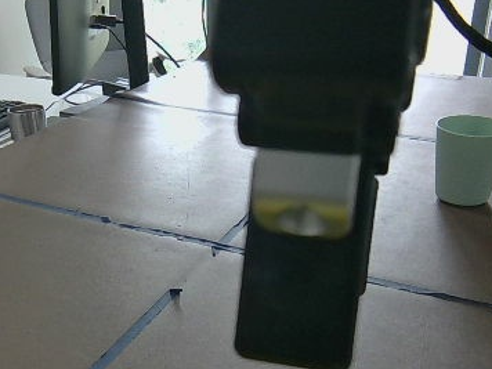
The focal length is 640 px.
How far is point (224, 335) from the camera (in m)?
0.500
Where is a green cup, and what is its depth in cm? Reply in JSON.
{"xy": [471, 141], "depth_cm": 65.1}
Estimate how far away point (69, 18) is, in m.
0.985
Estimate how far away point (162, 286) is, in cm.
56.6
